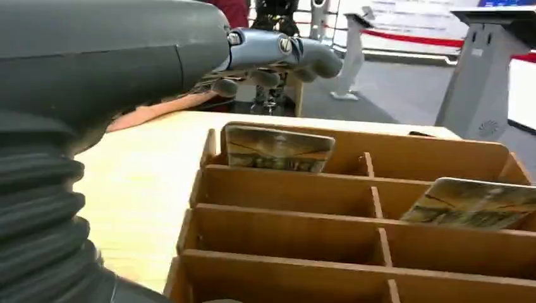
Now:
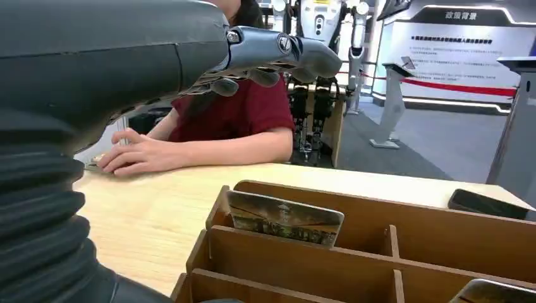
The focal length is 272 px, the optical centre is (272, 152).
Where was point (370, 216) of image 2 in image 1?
[349, 147]
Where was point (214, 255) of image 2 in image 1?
[210, 192]
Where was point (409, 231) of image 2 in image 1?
[381, 158]
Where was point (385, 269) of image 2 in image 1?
[364, 186]
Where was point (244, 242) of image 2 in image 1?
[240, 175]
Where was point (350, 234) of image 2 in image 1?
[331, 164]
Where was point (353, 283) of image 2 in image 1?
[336, 202]
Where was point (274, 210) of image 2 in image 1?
[270, 143]
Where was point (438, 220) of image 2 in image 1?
[404, 145]
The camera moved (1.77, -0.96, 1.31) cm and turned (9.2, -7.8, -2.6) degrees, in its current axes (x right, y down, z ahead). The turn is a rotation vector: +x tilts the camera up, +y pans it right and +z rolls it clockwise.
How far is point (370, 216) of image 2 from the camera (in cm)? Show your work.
In image 1: (349, 147)
Lens distortion: small
With the camera's turn undone = (349, 147) rotated by (-9.2, 7.8, 2.6) degrees = (391, 196)
Disparity in x = 391 - 370 = 21 px
Pixels from centre = 391 - 272 = 119 px
Depth = (focal length * move right - pixels from centre * move ahead) / disparity = (272 * 1.77 - 119 * 1.31) / 21 = (481.44 - 155.89) / 21 = 325.55 / 21 = 15.5 cm
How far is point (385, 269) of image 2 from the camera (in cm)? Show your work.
In image 1: (364, 186)
Lens distortion: small
With the camera's turn undone = (364, 186) rotated by (-9.2, 7.8, 2.6) degrees = (409, 241)
Disparity in y = 241 - 269 = -28 px
Pixels from centre = 241 - 152 = 89 px
Depth = (focal length * move down - pixels from centre * move ahead) / disparity = (272 * (-0.96) - 89 * 1.31) / (-28) = (-261.12 - 116.59) / (-28) = -377.71 / (-28) = 13.5 cm
